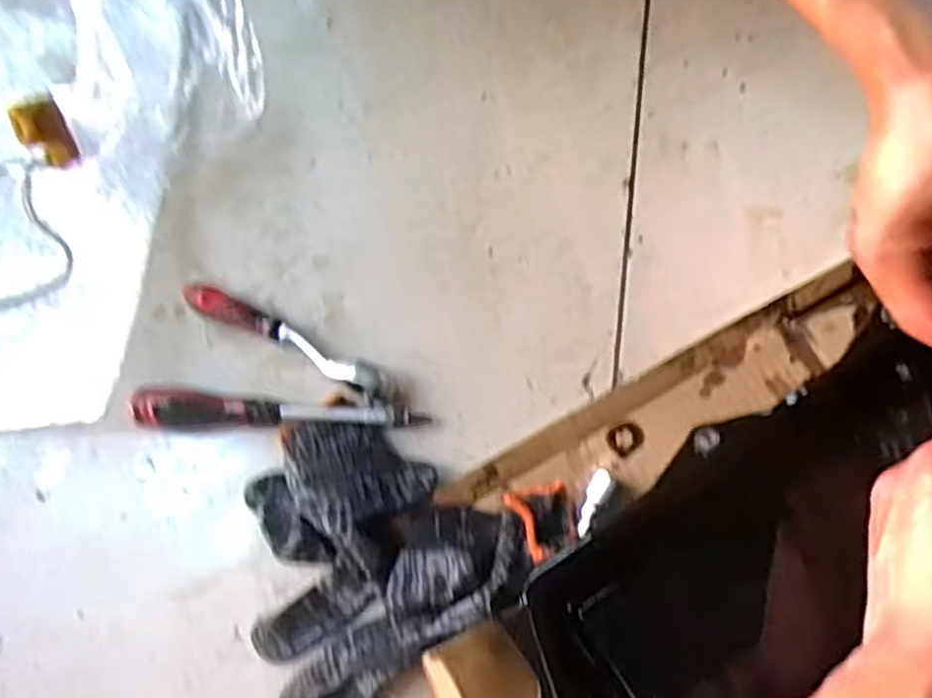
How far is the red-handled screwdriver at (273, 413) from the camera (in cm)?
43.0
